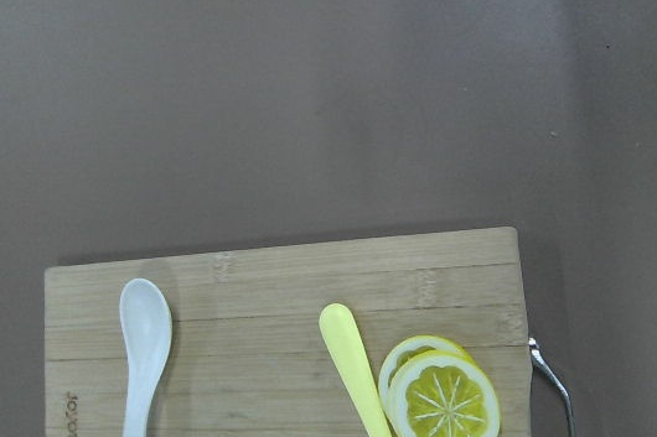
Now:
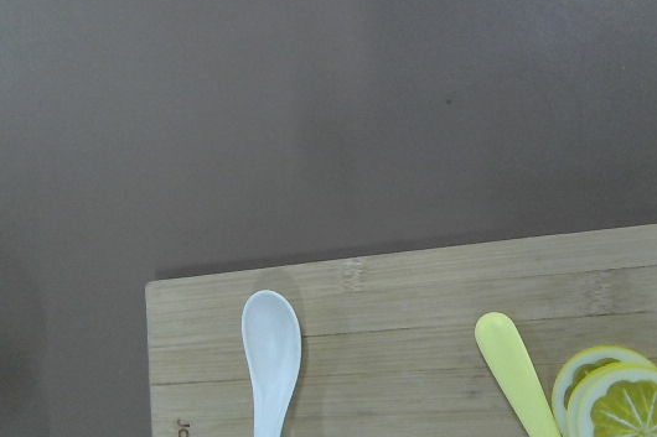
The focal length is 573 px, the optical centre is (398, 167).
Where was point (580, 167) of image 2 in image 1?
[424, 176]
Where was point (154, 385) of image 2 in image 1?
[48, 361]
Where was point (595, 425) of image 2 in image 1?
[409, 404]
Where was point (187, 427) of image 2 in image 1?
[75, 399]
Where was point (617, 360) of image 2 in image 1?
[433, 348]
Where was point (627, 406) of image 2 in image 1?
[436, 388]
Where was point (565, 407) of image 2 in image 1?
[388, 388]
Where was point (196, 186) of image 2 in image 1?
[95, 182]
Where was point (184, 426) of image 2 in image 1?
[72, 398]
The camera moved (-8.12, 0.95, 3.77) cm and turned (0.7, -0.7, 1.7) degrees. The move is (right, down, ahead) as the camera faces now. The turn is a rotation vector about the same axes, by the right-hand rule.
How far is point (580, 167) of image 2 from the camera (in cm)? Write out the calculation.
In image 1: (424, 176)
Lens distortion: small
Without the rotation = (424, 176) rotated by (-0.7, 0.7, -1.7) degrees = (431, 182)
Disparity in x = 431 − 580 = -149 px
Pixels from centre = 431 − 398 = 33 px
Depth = (focal length × move right − pixels from centre × move ahead) / disparity = (573 × (-8.12) − 33 × 3.77) / (-149) = (-4652.76 − 124.41) / (-149) = -4777.17 / (-149) = 32.1 cm
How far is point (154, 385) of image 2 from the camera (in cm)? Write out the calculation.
In image 1: (48, 361)
Lens distortion: small
Without the rotation = (48, 361) rotated by (-0.7, 0.7, -1.7) degrees = (62, 378)
Disparity in x = 62 − 154 = -92 px
Pixels from centre = 62 − 398 = -336 px
Depth = (focal length × move right − pixels from centre × move ahead) / disparity = (573 × (-8.12) − (-336) × 3.77) / (-92) = (-4652.76 − (-1266.72)) / (-92) = -3386.04 / (-92) = 36.8 cm
